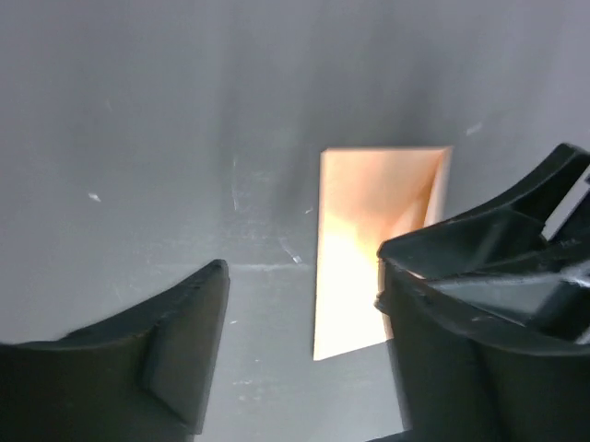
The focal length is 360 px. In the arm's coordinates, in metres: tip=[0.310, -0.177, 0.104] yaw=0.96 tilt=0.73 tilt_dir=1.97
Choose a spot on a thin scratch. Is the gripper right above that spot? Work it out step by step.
Thin scratch: pixel (288, 249)
Where the gripper would land: (242, 218)
Offset right in the picture: about 0.031 m
Offset up in the picture: about -0.025 m
Picture right, in the arm's axes = (cos(yaw), sin(yaw)) = (cos(0.96), sin(0.96)) = (0.574, 0.819)
Picture up, in the arm's axes = (-sin(yaw), cos(yaw)) = (-0.819, 0.574)
Move = offset right * picture right + offset up * picture up = 0.031 * (0.574, 0.819) + (-0.025) * (-0.819, 0.574) = (0.038, 0.011) m
Goal = tip + move = (0.310, -0.177) + (0.038, 0.011) = (0.348, -0.166) m
Length of the move = sqrt(0.038^2 + 0.011^2) = 0.040 m
Lined up (within 0.02 m)? 0.040 >= 0.02, so no
